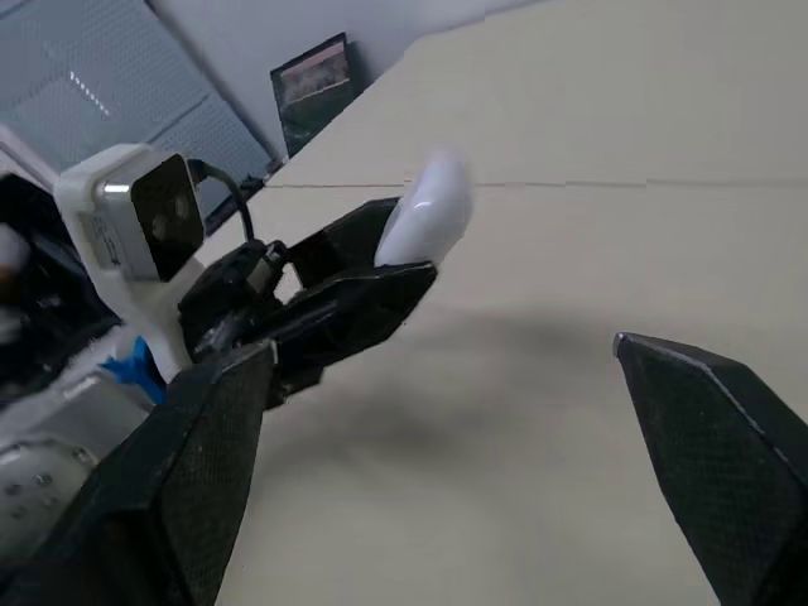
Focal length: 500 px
**Width across the case, please.**
Somewhere near 0.026 m.

